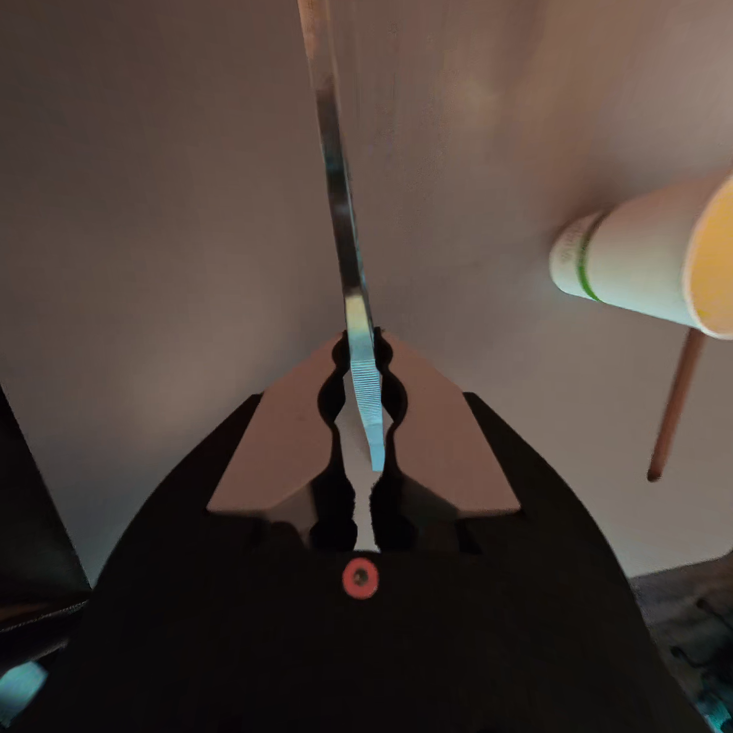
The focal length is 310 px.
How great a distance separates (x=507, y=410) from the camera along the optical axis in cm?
29.4

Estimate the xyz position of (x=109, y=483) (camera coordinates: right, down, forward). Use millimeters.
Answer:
(-210, 96, 252)

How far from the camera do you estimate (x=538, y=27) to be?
0.205 m

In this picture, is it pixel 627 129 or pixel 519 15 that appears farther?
pixel 627 129

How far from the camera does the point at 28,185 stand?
0.614 feet

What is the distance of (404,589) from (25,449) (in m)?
0.329

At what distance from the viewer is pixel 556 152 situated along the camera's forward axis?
231 mm

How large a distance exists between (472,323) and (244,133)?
0.213 metres

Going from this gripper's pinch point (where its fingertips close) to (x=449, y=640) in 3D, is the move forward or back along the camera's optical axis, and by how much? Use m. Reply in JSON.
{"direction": "back", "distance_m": 0.109}

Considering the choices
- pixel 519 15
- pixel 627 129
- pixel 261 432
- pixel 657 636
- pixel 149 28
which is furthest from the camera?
pixel 657 636

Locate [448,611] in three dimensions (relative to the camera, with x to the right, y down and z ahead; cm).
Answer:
(1.2, 3.7, 4.6)

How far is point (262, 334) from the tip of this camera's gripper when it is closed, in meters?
0.116

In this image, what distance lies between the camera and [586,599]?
0.050m

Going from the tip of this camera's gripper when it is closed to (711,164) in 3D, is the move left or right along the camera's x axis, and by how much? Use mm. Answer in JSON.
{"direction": "right", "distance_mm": 283}

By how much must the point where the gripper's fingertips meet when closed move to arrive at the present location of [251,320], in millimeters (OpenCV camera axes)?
(-86, -20, 80)

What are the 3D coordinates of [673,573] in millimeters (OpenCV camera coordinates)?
(1584, 1068, 1587)

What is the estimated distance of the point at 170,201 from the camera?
0.201 metres

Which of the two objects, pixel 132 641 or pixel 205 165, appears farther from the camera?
pixel 205 165

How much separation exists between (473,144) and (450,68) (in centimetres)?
4.7

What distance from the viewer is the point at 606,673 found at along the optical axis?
0.132 feet

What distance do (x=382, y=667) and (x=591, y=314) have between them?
321 mm

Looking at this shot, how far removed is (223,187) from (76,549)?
1.055ft

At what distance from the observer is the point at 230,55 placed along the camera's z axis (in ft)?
0.605

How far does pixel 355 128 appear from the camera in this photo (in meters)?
0.206

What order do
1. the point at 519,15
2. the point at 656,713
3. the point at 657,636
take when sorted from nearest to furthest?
the point at 656,713 < the point at 519,15 < the point at 657,636

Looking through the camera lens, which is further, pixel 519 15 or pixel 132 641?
pixel 519 15

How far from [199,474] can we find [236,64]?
0.241 meters
